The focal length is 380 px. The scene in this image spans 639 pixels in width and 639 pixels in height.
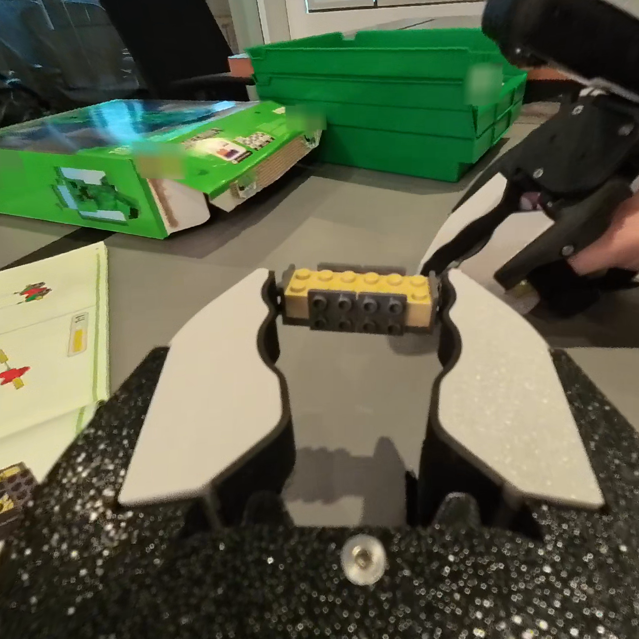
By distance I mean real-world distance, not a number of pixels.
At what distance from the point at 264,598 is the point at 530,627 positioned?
32 millimetres

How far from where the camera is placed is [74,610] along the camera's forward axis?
0.054 metres

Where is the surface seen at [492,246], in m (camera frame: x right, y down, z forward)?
(0.099, -0.042, 0.202)

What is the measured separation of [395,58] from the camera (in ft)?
1.137

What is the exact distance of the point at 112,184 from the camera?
342mm

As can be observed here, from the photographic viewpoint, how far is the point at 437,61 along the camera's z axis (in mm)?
326

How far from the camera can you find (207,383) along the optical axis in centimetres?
8.5

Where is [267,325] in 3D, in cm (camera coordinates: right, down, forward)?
(-1.3, 0.1, 10.0)

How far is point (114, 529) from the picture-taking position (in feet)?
0.203

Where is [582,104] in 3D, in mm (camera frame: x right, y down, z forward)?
(150, -123, 190)

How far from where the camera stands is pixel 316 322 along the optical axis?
126mm

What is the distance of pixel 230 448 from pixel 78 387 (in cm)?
20.3

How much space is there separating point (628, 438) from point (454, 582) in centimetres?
4.6

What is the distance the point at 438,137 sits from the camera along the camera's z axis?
0.373 meters

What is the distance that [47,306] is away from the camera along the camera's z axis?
302mm
